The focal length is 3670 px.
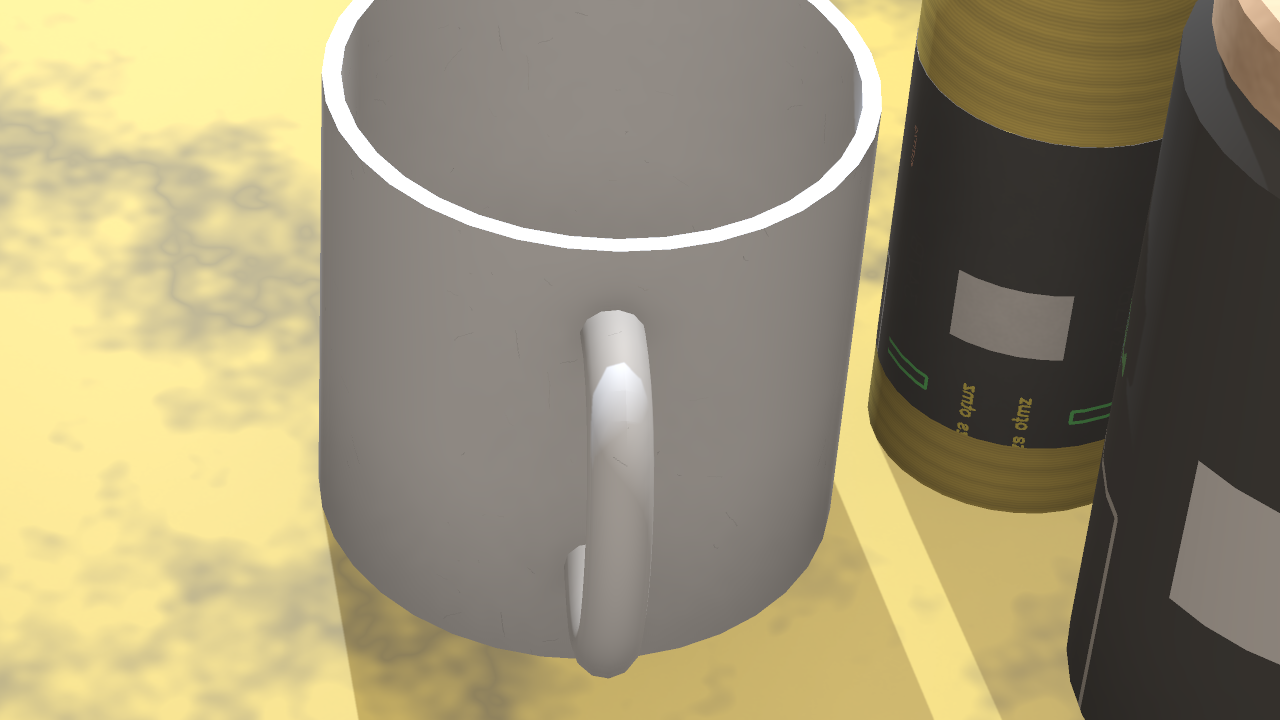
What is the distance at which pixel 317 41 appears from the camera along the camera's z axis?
72.6cm

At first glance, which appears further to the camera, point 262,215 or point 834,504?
point 262,215

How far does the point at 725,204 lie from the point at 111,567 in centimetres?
12.2

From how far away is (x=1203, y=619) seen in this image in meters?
0.55

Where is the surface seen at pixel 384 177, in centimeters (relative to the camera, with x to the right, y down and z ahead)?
(-3.9, -2.8, 55.4)

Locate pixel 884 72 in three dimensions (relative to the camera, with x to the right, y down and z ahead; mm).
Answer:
(49, -57, 730)

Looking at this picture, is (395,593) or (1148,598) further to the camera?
(395,593)

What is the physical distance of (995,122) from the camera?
1.916 feet

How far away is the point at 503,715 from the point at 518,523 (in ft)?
0.10

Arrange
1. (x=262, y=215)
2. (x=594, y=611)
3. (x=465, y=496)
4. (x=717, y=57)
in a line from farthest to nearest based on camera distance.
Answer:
(x=262, y=215)
(x=717, y=57)
(x=465, y=496)
(x=594, y=611)

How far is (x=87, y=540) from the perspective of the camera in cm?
61.3

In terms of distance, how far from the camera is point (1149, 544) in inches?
21.75

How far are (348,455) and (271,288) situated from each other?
75mm

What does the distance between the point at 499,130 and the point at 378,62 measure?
3.8 cm

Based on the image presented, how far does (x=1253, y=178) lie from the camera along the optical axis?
0.50 m

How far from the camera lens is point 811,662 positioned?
0.60 metres

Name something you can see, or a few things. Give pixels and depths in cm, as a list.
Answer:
- mug (588, 326): 55.0 cm

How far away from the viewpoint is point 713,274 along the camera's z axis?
551 mm
